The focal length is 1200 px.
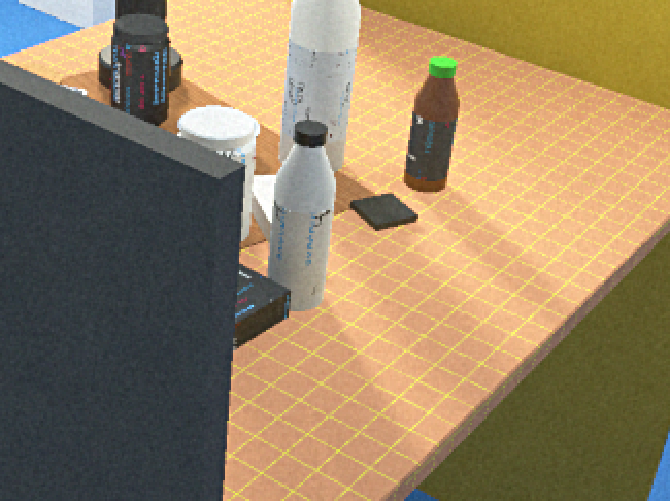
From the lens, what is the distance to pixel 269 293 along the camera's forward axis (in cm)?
110.0

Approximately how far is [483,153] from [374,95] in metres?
0.191

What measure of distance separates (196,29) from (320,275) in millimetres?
694

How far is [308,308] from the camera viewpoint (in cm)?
113.8

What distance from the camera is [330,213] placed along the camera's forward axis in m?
1.098

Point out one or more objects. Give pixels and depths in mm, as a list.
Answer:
- bottle [433, 128]: 1319 mm
- jar [141, 67]: 1372 mm
- tile [384, 211]: 1294 mm

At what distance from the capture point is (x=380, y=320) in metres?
1.137

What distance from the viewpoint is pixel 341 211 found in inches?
51.25

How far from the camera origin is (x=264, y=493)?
924 mm

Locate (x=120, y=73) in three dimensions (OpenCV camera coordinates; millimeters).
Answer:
(-247, -204, 1381)

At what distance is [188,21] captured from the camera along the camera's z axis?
5.674ft

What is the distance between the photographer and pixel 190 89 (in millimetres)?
1528

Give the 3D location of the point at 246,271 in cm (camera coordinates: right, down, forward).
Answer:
(-8.3, 1.9, 112.8)

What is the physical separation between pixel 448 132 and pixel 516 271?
18.6cm
